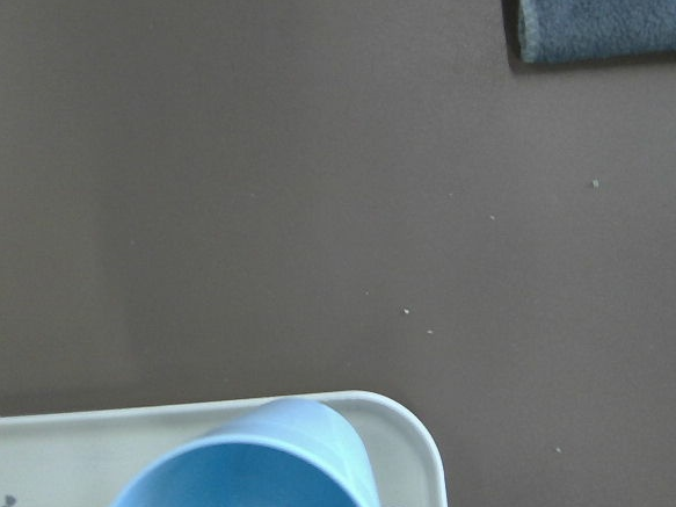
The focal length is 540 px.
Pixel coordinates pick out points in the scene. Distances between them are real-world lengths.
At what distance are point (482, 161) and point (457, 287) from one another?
5.5 cm

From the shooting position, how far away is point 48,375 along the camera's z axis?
0.245 m

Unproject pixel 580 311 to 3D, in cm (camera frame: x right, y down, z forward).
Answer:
(10.1, 2.4, 22.4)

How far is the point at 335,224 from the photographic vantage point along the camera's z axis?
0.776 feet

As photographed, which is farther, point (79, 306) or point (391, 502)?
point (79, 306)

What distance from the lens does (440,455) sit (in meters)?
0.226

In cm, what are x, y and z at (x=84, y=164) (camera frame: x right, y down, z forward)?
(-11.9, -4.2, 25.0)

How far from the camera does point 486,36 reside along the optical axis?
0.769 feet

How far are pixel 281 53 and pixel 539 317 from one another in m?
0.162

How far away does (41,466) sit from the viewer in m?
0.241

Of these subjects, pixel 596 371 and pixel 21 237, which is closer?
pixel 596 371

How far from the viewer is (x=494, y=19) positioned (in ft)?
0.769

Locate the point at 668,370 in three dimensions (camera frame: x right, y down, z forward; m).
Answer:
(0.135, 0.048, 0.220)

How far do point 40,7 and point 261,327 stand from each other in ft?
0.620

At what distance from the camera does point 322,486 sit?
0.214 metres

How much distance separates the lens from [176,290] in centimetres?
24.2

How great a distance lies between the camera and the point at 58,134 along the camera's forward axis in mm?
252

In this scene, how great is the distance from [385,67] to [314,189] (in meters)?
0.063

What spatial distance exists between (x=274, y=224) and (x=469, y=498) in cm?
14.2

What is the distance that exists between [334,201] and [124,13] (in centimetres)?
13.6
